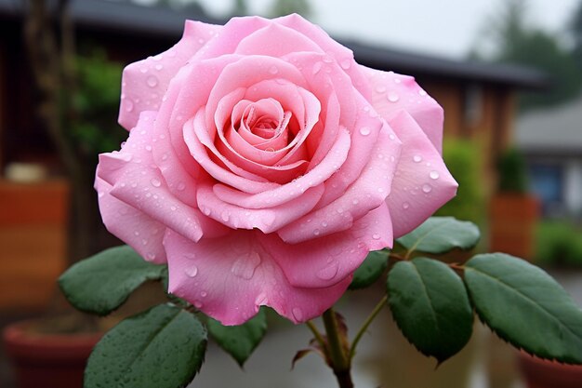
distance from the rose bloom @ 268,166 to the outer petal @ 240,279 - 3.4 cm
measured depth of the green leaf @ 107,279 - 37.8 cm
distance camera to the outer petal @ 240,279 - 28.8 cm
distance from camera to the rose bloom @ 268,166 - 29.5 cm
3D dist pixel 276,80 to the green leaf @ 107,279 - 11.5 cm
